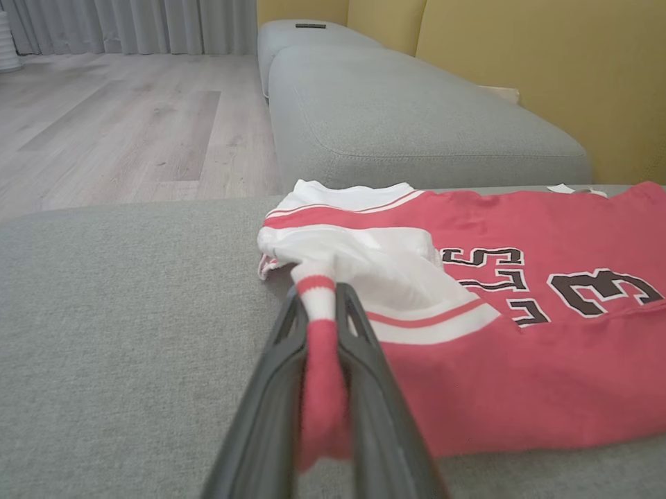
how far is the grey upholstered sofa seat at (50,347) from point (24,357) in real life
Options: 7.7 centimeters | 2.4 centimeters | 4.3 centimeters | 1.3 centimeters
1.3 centimeters
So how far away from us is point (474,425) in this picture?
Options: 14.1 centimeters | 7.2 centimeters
14.1 centimeters
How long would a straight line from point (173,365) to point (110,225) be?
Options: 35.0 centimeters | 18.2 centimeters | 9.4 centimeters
18.2 centimeters
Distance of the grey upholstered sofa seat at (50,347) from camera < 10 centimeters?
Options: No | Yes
No
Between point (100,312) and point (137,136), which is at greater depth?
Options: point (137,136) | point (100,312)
point (137,136)
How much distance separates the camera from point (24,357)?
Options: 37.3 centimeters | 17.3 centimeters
17.3 centimeters
